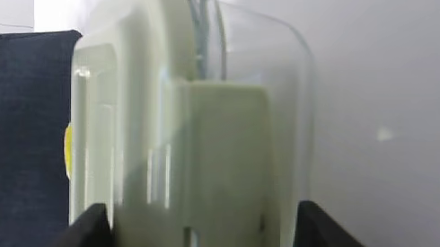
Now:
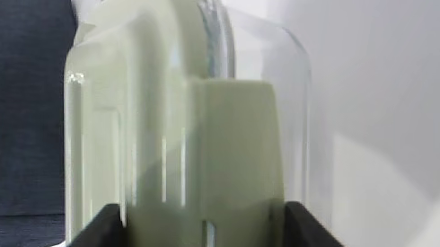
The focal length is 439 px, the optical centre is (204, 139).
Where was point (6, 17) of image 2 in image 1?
[17, 60]
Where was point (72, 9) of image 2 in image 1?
hidden
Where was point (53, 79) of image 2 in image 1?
[59, 119]
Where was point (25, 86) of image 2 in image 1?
[30, 127]
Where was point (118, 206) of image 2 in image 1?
moved
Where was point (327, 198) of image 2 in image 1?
out of view
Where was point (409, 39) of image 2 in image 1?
[362, 70]
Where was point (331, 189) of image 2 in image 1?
out of view
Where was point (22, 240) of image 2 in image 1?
out of view
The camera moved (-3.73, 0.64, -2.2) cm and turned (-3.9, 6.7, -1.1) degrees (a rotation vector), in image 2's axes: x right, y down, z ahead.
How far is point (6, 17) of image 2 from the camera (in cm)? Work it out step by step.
Same point in image 1: (17, 60)
Lens distortion: small
Without the rotation = (17, 60) rotated by (3.9, -6.7, 1.1) degrees = (-49, 19)
Parallax in x = -49 - 6 = -55 px
Pixels from centre = -49 - 204 = -253 px
Depth = (focal length × move right - pixels from centre × move ahead) / parallax = (439 × (-3.73) - (-253) × (-2.2)) / (-55) = (-1637.47 - 556.6) / (-55) = -2194.07 / (-55) = 39.9 cm
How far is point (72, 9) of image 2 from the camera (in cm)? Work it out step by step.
Same point in image 1: hidden, so can't triangulate
Depth by eye ≈ 43.9 cm
